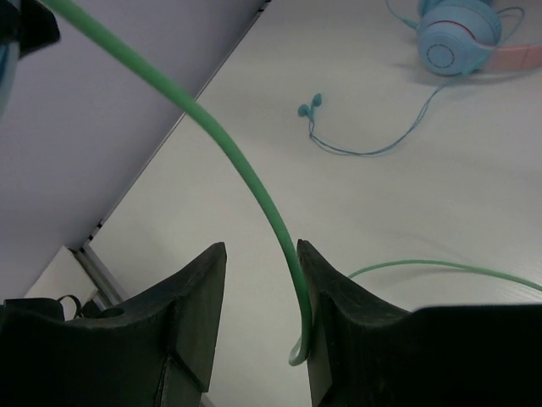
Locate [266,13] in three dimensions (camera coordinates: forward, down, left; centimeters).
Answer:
(72.0, -41.8, 1.4)

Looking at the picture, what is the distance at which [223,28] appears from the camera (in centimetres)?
75.8

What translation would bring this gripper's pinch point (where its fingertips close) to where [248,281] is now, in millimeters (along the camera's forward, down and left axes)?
(279, 78, 26)

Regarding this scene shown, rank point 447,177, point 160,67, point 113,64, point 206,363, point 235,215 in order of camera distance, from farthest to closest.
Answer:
point 160,67 > point 113,64 > point 235,215 > point 447,177 > point 206,363

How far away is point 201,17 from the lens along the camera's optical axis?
2.348 feet

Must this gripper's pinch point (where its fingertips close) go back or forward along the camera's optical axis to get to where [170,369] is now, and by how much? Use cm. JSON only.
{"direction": "back", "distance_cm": 7.8}

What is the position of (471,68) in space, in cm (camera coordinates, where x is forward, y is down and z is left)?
(37.7, -15.7, -22.6)

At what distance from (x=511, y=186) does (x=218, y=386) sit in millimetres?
379

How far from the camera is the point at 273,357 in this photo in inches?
14.42

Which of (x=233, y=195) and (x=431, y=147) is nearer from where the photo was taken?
(x=431, y=147)

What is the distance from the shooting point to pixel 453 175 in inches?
14.21

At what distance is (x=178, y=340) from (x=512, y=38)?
0.494 metres

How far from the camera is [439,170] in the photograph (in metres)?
0.370

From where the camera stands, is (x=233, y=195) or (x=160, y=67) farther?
(x=160, y=67)

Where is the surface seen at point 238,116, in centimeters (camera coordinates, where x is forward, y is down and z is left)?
(59.6, -15.9, 6.1)

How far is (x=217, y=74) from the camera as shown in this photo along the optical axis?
0.700m

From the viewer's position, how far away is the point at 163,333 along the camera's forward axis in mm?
66

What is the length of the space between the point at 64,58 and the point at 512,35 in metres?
0.676

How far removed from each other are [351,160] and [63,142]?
1.740 ft

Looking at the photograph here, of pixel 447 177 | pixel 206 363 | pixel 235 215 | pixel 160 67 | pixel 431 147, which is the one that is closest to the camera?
pixel 206 363

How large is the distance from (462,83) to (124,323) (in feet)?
1.526

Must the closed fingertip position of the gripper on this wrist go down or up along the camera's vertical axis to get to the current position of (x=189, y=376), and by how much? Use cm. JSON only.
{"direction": "down", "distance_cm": 2.4}

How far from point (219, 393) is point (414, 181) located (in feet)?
1.072

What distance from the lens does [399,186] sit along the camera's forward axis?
0.386 m

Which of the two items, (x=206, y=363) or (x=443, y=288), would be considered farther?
(x=443, y=288)

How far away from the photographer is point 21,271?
0.644 metres

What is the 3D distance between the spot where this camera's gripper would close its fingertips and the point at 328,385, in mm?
83
